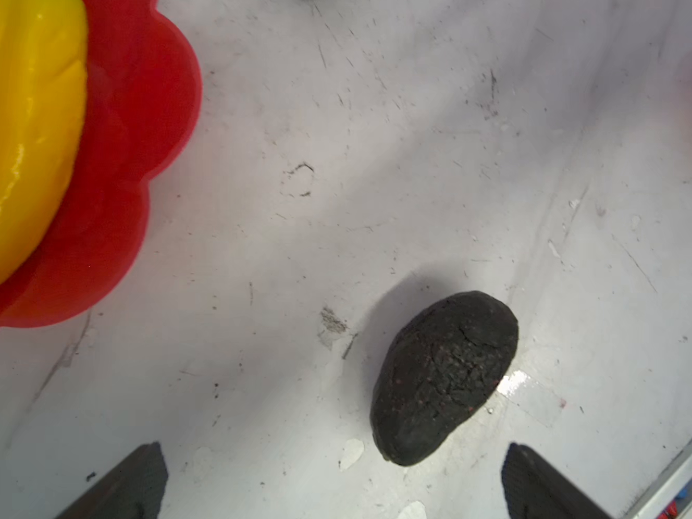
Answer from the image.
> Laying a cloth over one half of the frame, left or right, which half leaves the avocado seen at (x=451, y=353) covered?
right
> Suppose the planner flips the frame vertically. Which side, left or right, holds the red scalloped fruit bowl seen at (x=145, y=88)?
left
